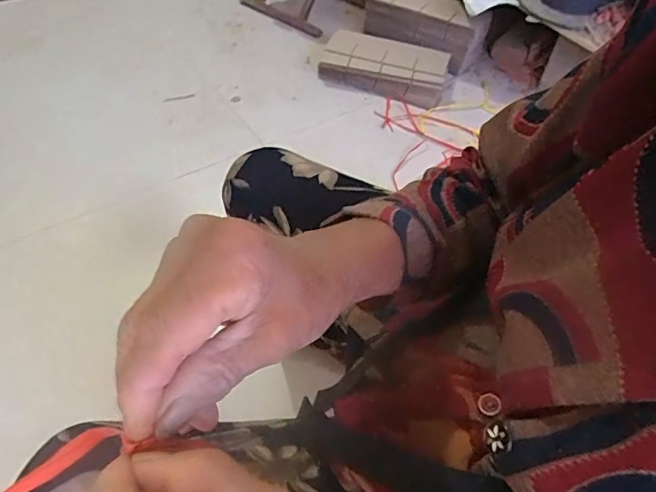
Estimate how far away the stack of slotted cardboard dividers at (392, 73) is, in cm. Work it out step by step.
Edges: (322, 51), (446, 82)
True size ≈ 35.7 cm
Size in the image = √((446 - 322)² + (82 - 51)²) = 128 px
Focal length ≈ 490 px
Distance from the camera = focal length × true size / size in the image = 490 × 35.7 / 128 = 136.7 cm
